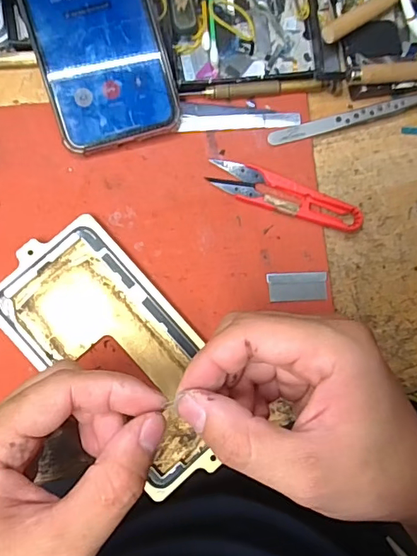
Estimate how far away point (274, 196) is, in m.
0.294
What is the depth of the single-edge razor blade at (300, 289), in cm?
30.0
